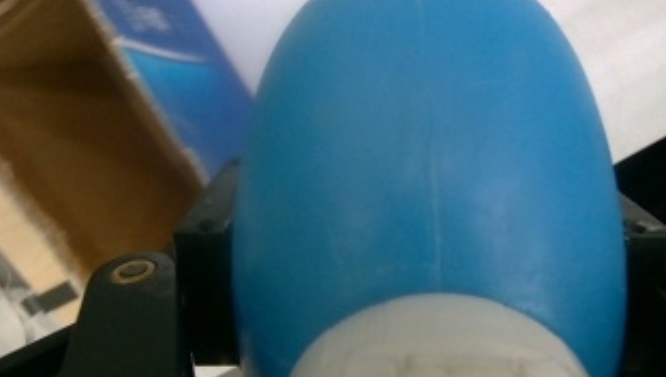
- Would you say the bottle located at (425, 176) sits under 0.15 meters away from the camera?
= yep
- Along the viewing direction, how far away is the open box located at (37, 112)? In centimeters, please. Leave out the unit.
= 29.5
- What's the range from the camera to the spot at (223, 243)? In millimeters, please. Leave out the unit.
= 79
